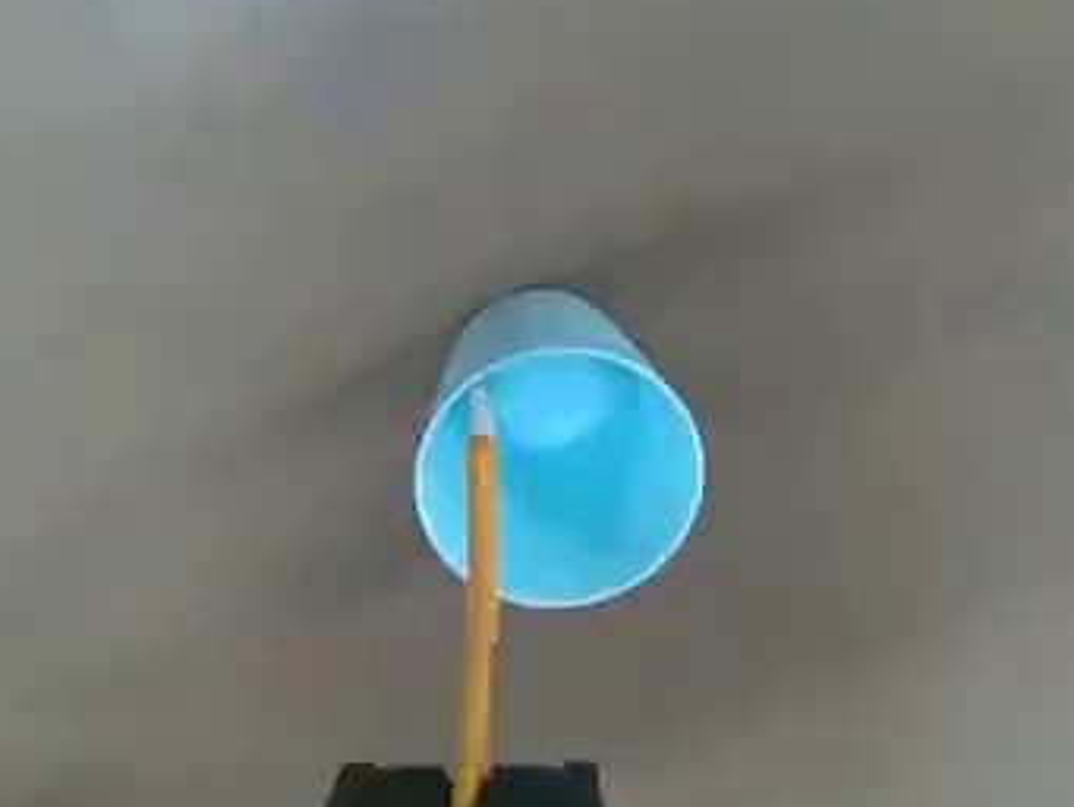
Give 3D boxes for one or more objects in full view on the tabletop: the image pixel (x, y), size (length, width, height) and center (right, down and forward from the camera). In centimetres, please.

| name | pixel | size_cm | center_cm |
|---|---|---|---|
| blue cup | [599, 461] | [7.6, 7.5, 7.6] | [0.2, 0.7, 36.1] |

